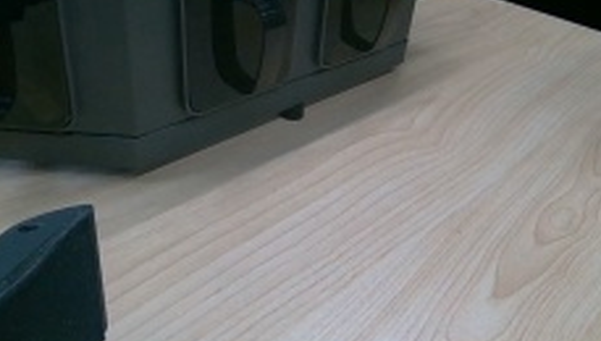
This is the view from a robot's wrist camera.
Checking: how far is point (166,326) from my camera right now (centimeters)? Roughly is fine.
23 cm.
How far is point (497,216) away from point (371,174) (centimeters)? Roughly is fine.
8 cm.
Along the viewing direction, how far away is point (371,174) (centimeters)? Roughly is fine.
35 cm.
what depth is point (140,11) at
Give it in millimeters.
291 mm.
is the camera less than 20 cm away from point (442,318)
No.
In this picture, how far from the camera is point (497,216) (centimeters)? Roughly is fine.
33 cm.
